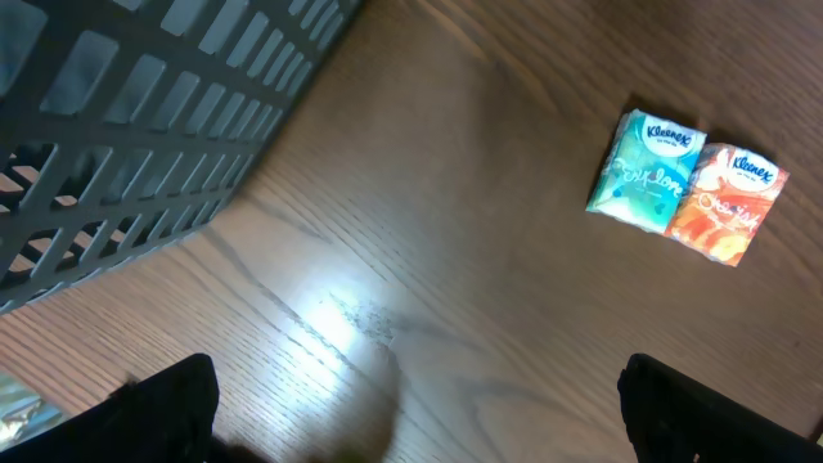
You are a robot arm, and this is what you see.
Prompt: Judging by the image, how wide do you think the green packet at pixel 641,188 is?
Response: around 2.2 in

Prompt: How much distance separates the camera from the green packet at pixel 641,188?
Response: around 11.2 in

